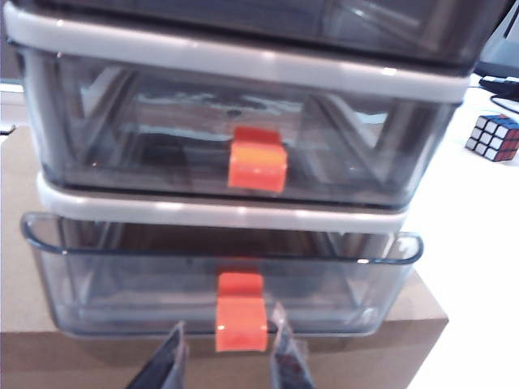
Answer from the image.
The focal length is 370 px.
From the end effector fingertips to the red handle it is 2.6 cm.
